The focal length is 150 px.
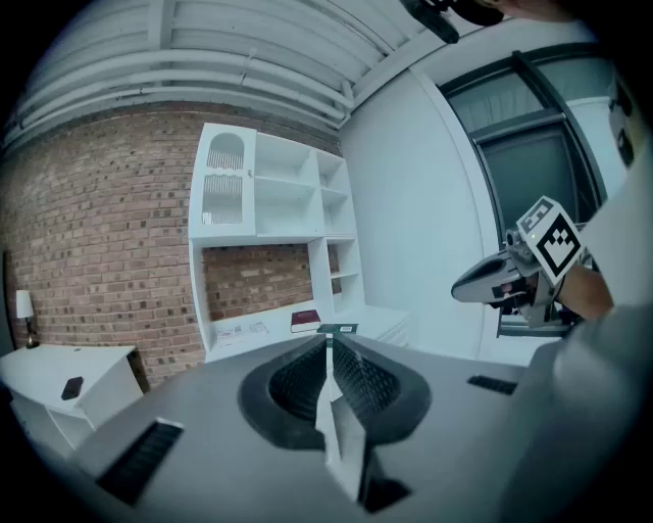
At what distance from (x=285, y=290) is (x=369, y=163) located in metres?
1.30

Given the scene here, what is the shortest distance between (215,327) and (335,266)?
3.311ft

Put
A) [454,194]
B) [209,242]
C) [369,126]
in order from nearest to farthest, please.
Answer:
[209,242] → [454,194] → [369,126]

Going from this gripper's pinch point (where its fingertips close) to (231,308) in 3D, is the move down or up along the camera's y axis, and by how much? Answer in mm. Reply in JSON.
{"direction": "down", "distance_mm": 255}

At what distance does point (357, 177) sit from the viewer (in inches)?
53.44

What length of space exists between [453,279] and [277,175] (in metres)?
1.40

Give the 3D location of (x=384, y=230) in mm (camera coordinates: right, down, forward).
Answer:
(453, -242, 1186)

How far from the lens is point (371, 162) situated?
3.993 feet

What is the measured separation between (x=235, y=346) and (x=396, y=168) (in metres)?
1.55

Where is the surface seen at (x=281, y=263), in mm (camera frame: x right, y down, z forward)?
(-337, 19, 1082)

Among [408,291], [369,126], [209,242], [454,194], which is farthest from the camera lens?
[369,126]

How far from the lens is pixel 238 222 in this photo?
649mm

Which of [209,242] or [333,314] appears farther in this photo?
[333,314]

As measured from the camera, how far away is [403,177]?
1.01 metres

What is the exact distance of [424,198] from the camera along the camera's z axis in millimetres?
909

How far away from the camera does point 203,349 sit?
713 mm

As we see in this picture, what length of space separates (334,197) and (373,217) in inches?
15.18

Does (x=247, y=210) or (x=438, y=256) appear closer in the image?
(x=247, y=210)

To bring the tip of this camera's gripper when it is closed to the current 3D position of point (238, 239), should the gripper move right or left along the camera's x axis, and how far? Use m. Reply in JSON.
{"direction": "left", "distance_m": 0.465}

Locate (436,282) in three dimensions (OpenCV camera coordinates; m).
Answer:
(0.715, 0.146, 0.890)

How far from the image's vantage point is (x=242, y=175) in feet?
2.15

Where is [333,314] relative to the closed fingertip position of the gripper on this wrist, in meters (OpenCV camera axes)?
(0.025, 0.284, 0.823)

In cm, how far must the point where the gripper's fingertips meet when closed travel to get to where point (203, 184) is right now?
83.0

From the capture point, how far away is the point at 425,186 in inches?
35.18

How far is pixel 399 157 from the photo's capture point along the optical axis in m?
1.01

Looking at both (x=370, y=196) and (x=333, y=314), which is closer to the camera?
(x=333, y=314)

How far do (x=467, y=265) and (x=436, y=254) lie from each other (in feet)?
0.69
